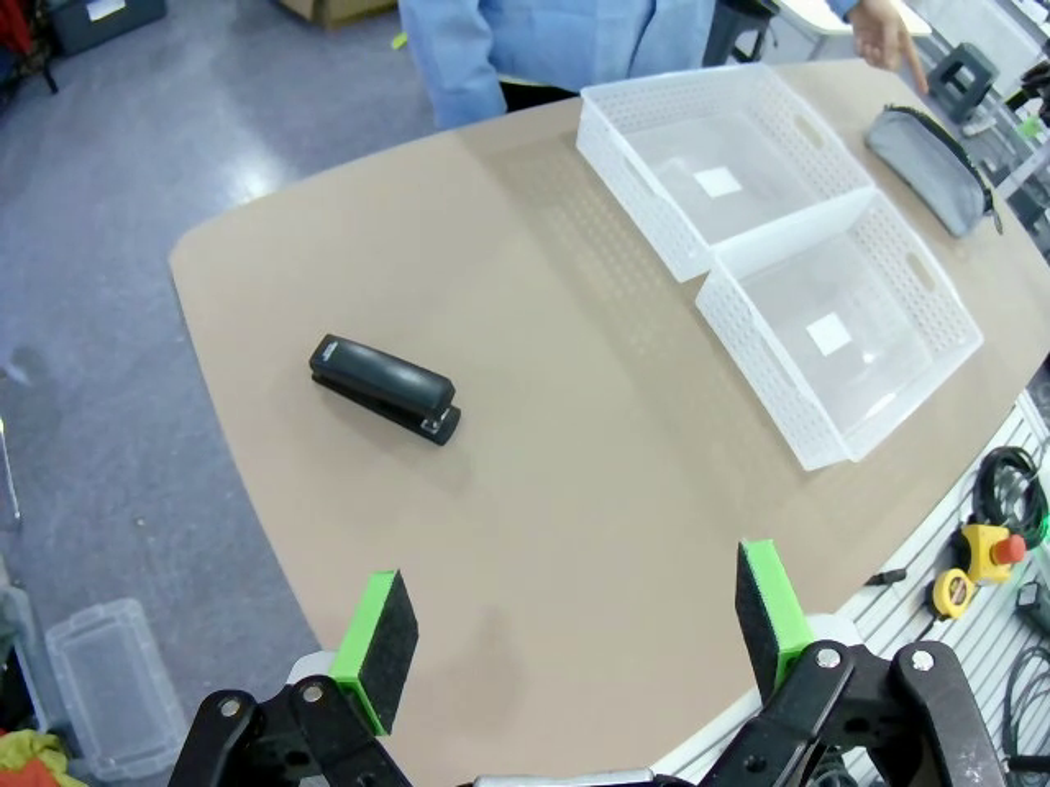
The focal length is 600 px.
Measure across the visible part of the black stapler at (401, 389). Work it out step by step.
Physical size ≈ 12.0 cm
Edges: (317, 348), (458, 418)
Size in pixels = √((458 - 317)² + (418 - 348)²) = 157 px
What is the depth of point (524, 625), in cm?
41.8
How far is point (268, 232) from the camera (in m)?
0.498
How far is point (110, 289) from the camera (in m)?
1.410
